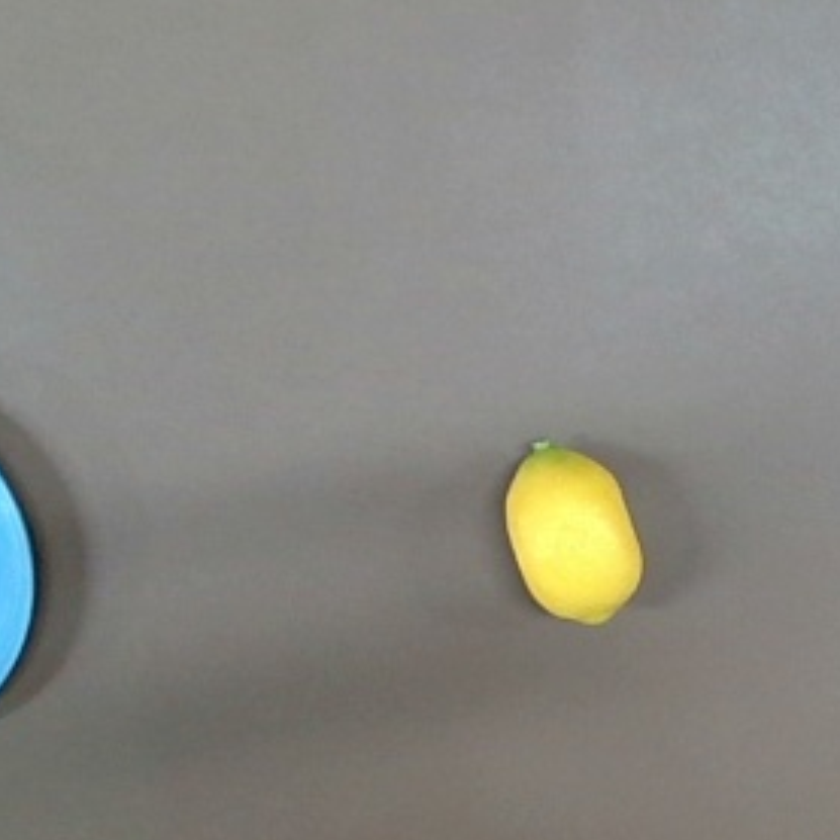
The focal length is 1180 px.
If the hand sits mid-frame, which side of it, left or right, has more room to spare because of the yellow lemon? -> left
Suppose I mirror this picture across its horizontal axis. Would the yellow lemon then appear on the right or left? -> right
